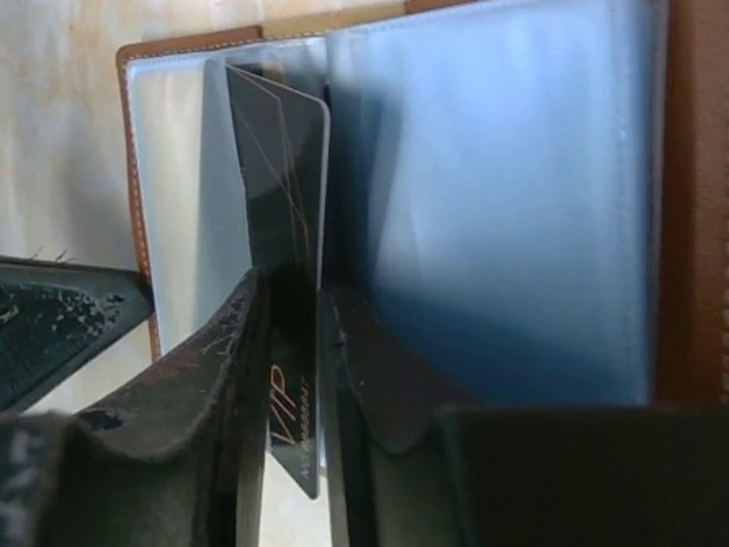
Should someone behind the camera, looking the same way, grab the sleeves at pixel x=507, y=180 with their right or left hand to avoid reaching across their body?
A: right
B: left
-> A: right
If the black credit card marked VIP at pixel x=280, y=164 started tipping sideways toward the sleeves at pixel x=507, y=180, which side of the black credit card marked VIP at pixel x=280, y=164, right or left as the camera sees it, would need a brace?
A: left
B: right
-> B: right
